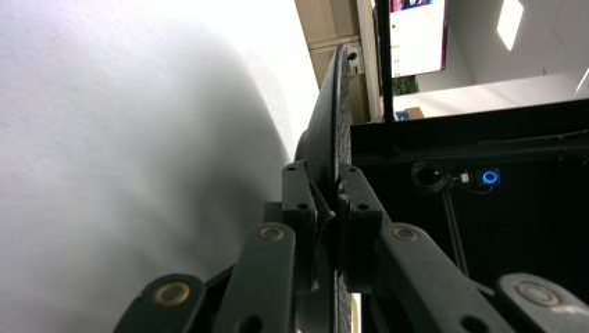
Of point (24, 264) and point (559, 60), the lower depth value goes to point (24, 264).
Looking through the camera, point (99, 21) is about 10.1cm away.
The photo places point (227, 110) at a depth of 18.6cm.
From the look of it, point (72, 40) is 9.1cm from the camera.
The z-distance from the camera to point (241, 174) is 19.8cm.
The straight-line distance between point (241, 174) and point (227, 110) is 4.2cm.
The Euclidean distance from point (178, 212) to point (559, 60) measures 356.7cm.
